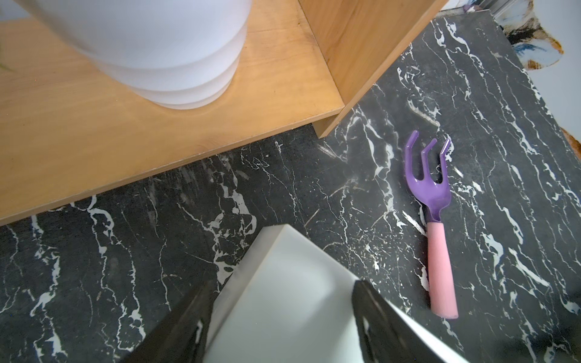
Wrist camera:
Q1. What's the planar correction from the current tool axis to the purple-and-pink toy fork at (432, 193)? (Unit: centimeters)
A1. It's 19.5 centimeters right and 4.9 centimeters down.

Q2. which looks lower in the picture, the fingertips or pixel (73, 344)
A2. In the picture, pixel (73, 344) appears lower than the fingertips.

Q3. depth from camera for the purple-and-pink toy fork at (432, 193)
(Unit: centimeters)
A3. About 26.5 centimeters.

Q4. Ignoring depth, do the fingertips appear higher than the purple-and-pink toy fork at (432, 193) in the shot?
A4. No.

